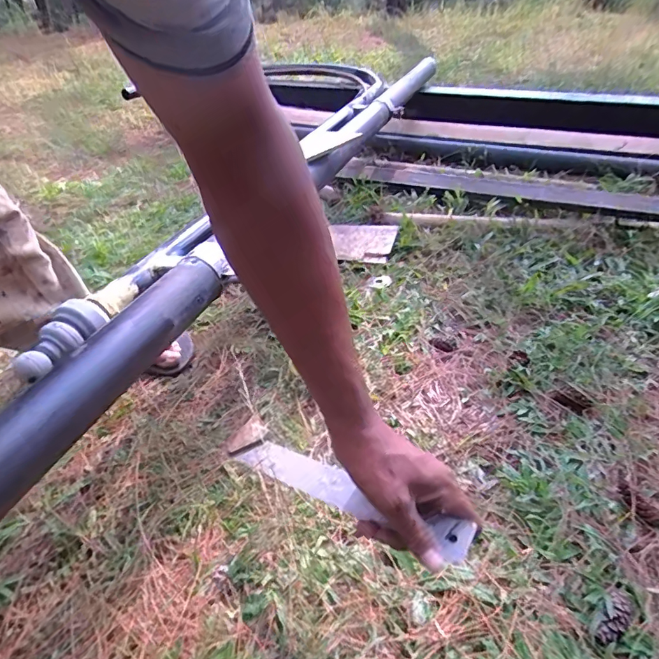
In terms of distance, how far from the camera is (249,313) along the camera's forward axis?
0.956 m

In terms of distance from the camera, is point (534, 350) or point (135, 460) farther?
point (534, 350)

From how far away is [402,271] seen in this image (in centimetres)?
105.8

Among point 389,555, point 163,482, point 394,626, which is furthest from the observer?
point 163,482

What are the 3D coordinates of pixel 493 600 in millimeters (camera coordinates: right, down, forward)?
(182, 299, 522)

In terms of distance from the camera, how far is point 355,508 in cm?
44.4

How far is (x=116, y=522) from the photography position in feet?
1.964

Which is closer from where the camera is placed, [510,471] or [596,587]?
[596,587]

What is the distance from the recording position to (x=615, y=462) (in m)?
0.679

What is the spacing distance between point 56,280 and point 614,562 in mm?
872

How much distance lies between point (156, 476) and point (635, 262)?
1.064m

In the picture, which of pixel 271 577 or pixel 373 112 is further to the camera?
pixel 373 112

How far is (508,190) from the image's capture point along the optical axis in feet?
4.224

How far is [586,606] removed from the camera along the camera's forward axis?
0.518 m

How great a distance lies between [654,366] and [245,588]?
2.473 ft

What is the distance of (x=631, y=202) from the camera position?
115.0cm

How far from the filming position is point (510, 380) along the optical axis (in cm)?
78.5

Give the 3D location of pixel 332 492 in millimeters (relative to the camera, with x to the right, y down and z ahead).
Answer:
(3, 163, 472)

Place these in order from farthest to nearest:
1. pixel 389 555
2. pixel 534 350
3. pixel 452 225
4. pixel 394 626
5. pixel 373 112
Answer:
pixel 373 112
pixel 452 225
pixel 534 350
pixel 389 555
pixel 394 626

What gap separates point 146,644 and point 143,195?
1.289 meters

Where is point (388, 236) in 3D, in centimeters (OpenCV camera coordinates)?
(14.4, -22.6, 115.0)

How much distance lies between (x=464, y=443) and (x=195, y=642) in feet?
1.397

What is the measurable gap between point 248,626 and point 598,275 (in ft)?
3.142
